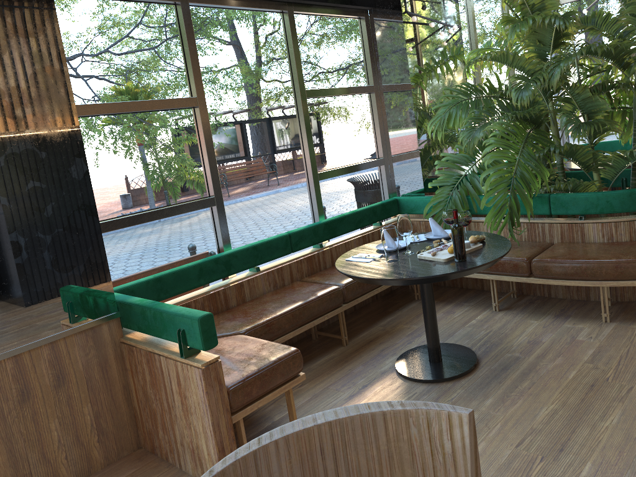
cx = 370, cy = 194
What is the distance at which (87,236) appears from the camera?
113 inches

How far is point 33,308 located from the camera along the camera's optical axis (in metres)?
2.66

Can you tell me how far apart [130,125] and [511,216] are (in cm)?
277

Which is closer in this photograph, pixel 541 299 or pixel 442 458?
pixel 442 458

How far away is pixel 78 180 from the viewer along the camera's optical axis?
2830mm

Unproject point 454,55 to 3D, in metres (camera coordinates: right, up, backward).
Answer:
(0.85, 1.42, -5.64)

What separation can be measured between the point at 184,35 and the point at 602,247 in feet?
10.8

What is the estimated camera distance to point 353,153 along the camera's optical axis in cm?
510

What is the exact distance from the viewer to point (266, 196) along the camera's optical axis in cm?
431

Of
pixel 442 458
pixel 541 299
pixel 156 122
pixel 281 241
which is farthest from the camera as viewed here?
pixel 541 299

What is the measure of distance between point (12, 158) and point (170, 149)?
1154 mm

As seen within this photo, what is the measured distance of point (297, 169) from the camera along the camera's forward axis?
4565mm

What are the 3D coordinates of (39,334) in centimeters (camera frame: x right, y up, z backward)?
(-161, -68, -268)

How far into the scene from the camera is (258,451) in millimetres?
880

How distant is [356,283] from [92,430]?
1889 mm

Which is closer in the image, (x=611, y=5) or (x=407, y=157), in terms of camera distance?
(x=407, y=157)

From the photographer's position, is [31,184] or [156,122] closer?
[31,184]

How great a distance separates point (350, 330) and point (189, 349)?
192 centimetres

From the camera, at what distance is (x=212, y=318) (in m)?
2.52

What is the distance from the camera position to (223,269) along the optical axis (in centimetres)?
376

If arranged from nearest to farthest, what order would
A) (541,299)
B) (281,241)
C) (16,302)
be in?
1. (16,302)
2. (281,241)
3. (541,299)

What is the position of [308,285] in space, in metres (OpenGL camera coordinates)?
(-0.45, -0.67, -4.07)

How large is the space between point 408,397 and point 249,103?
7.92 feet
